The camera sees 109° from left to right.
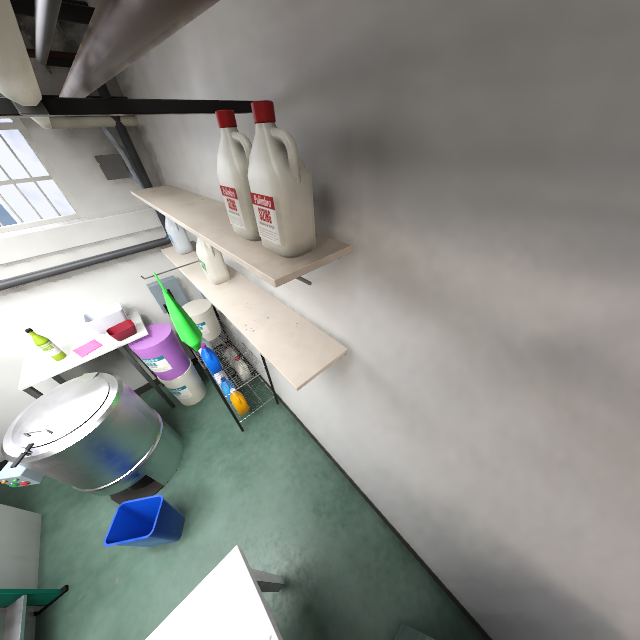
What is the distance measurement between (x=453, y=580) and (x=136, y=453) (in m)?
2.14

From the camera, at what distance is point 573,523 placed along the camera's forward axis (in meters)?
0.54

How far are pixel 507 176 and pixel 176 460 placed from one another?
8.883 ft

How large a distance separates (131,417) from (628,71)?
231.7 centimetres

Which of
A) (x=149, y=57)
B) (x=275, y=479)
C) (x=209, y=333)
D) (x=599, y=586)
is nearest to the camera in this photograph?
(x=599, y=586)

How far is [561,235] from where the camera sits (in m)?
0.34

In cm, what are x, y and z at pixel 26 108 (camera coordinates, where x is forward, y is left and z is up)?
(40.7, 52.8, 38.0)

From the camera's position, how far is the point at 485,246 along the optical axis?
0.42 meters

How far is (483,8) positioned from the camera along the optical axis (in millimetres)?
296

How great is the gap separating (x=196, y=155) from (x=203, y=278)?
0.64 metres

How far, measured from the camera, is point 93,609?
143.4cm

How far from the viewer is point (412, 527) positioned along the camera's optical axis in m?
1.33

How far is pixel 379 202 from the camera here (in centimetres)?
53.2

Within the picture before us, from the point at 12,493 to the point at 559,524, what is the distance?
366.1 cm

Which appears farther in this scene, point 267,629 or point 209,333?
point 209,333

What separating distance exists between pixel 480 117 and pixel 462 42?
9.9 centimetres

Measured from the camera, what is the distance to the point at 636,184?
0.27 metres

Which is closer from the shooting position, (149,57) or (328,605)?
(149,57)

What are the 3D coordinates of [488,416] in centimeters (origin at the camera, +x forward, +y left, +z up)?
(58.3, -43.4, -24.9)

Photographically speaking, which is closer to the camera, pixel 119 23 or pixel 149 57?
pixel 119 23

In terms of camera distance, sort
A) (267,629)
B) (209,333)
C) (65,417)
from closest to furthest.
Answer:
(267,629), (65,417), (209,333)

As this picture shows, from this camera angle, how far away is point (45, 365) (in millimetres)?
1711

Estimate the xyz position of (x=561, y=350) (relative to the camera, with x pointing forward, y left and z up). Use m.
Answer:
(0.404, -0.432, -0.054)
